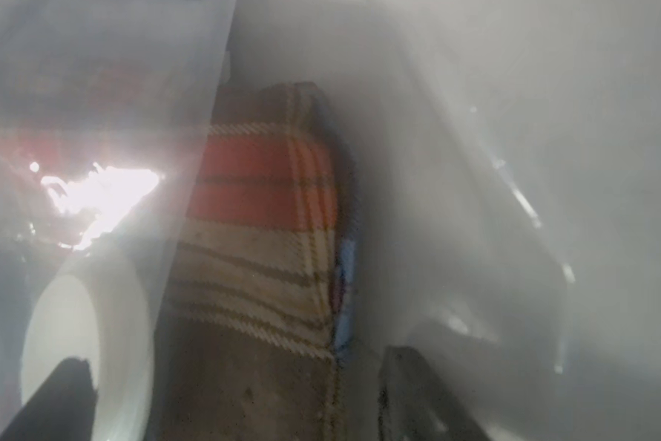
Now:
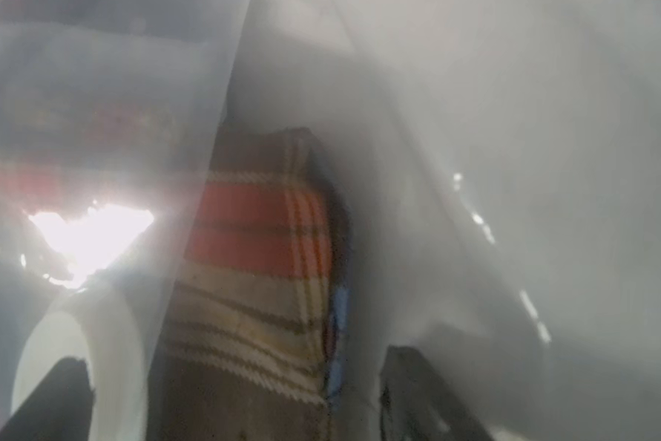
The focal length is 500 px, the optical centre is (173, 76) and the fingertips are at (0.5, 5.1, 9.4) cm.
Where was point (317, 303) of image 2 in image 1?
[322, 256]
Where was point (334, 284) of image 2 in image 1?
[340, 237]
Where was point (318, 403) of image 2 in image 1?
[325, 357]
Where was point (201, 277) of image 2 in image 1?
[204, 235]
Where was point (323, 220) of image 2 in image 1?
[327, 171]
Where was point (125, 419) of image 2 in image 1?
[132, 381]
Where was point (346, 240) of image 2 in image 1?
[352, 191]
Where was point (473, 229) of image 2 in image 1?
[493, 175]
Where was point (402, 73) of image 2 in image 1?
[413, 15]
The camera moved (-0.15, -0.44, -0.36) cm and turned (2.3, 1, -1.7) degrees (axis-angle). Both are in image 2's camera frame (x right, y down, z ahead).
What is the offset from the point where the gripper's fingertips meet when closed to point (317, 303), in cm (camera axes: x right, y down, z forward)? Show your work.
In image 1: (322, 256)
Lens distortion: small, but non-square pixels can throw off triangulation
Depth by eye ≈ 9.7 cm
Right of the camera ≈ 2.8 cm
Down from the camera ≈ 4.1 cm
From the fingertips = (right, down, depth) - fingertips = (2.8, 4.1, 9.7) - (0.5, 5.1, 9.4) = (2.3, -1.0, 0.3) cm
If I closed now, would that point be between the fingertips? maybe
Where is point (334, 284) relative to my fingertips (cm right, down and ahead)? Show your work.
In image 1: (340, 237)
Lens distortion: small, but non-square pixels can throw off triangulation
Depth by eye ≈ 9.8 cm
Right of the camera ≈ 3.1 cm
Down from the camera ≈ 3.8 cm
From the fingertips = (right, down, depth) - fingertips = (3.1, 3.8, 9.8) - (0.5, 5.1, 9.4) = (2.6, -1.3, 0.4) cm
If I closed now, would that point be between the fingertips? maybe
